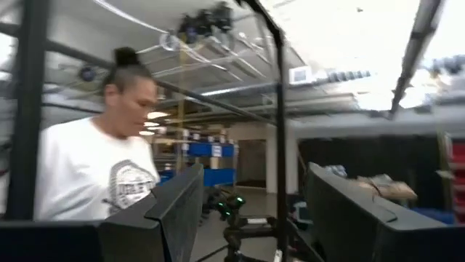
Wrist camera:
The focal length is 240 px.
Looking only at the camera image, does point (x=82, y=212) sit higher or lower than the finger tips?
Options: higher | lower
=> lower
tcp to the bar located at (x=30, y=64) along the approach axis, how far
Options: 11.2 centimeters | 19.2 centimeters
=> 19.2 centimeters
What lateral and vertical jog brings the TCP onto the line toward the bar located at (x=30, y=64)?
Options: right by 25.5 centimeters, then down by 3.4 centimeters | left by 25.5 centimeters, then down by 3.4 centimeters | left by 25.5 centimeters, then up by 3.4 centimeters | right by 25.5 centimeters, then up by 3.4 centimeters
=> left by 25.5 centimeters, then up by 3.4 centimeters
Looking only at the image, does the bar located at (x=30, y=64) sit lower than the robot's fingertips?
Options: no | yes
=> no
